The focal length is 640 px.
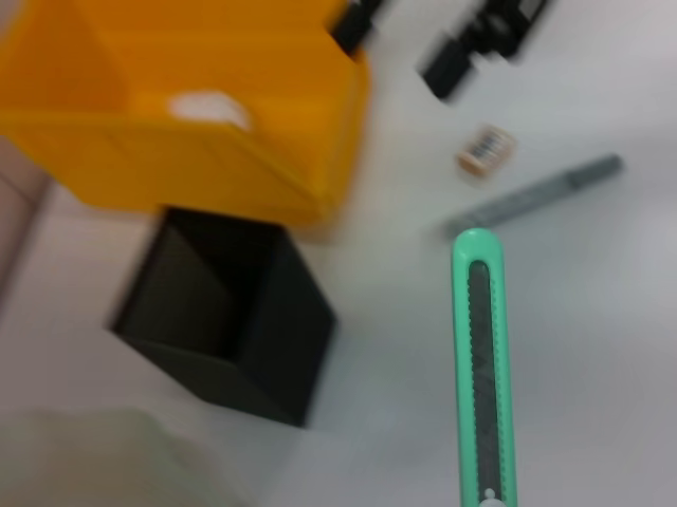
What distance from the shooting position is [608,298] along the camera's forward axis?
35.9cm

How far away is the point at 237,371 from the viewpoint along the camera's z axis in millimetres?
290

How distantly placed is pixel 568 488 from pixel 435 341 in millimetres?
99

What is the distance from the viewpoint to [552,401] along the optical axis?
33.9 cm

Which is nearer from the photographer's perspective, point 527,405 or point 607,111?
point 527,405

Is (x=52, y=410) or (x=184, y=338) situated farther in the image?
(x=52, y=410)

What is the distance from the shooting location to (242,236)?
316mm

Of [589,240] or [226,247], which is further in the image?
[589,240]

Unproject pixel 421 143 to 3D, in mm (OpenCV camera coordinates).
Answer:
(61, -76, 436)

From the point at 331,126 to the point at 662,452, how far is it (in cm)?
25.3

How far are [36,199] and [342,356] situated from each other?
26.8 cm

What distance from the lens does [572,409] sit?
0.335 metres

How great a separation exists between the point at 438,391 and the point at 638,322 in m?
0.113

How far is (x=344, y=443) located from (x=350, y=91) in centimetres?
21.9

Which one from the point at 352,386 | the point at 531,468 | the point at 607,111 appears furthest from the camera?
the point at 607,111

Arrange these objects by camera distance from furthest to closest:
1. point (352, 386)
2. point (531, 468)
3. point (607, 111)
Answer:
point (607, 111)
point (352, 386)
point (531, 468)

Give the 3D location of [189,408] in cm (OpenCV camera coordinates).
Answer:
(-8.3, 8.9, 37.9)

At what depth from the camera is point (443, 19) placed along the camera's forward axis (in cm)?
48.6

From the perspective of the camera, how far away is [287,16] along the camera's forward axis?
1.406 feet

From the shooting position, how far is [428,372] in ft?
1.180

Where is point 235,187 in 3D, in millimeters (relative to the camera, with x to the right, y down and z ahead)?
(-58, -42, 389)

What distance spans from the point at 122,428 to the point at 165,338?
2.72 inches

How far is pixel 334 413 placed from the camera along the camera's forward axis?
0.359 metres
